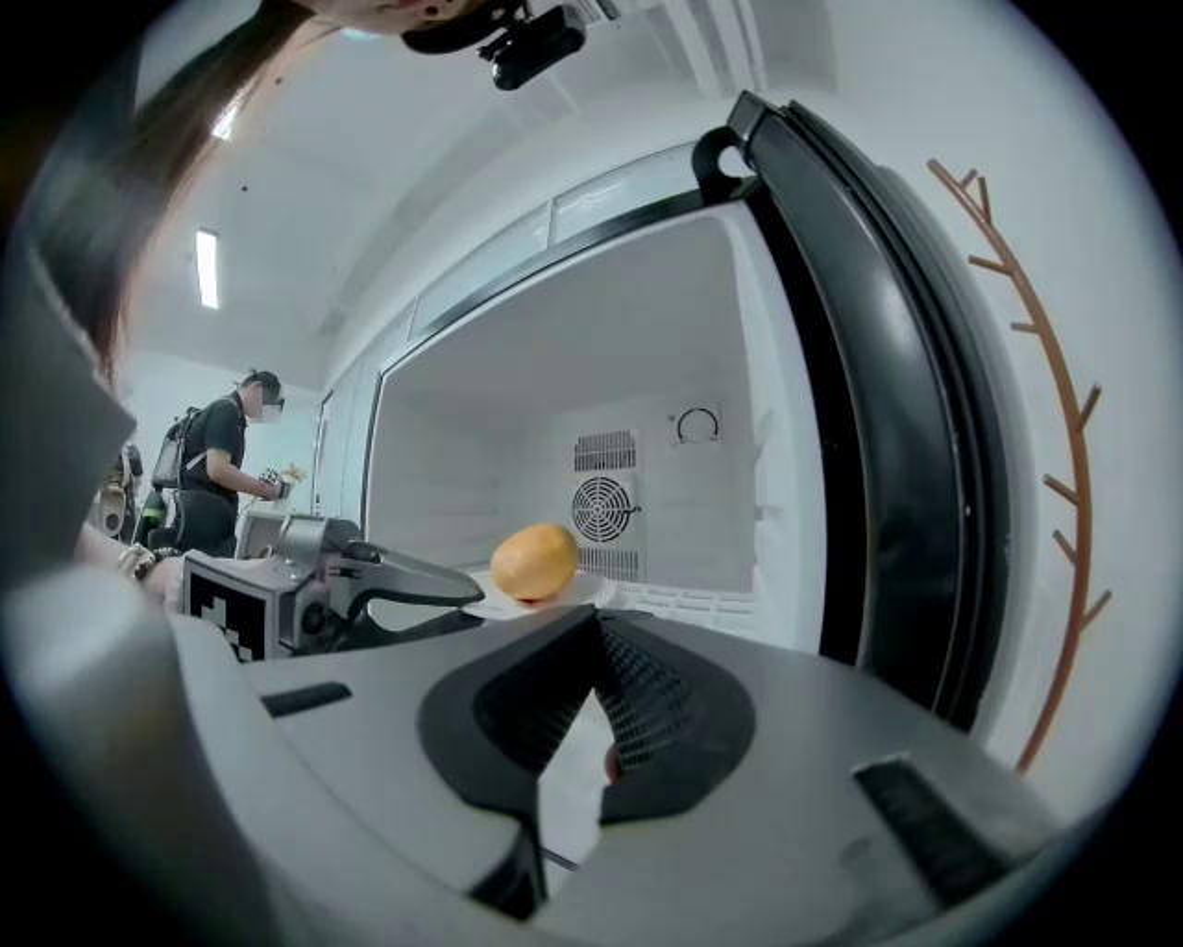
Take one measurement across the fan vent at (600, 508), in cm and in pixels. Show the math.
Physical size: about 7.9 cm
Endpoints: (579, 487), (623, 532)
Size in the image = sqrt((623 - 579)^2 + (532 - 487)^2) = 63 px
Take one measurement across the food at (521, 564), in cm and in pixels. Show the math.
Physical size: about 6.9 cm
Endpoints: (490, 564), (577, 564)
Size in the image = 577 - 490 = 87 px
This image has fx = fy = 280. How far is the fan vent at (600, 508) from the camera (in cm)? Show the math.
Depth = focal length * physical size / size in the image = 280 * 7.9 / 63 = 35.1 cm
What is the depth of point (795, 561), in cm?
8.0
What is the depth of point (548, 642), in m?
0.075
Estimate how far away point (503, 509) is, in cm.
40.8
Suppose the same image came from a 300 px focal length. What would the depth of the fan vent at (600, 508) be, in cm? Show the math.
Depth = focal length * physical size / size in the image = 300 * 7.9 / 63 = 37.6 cm
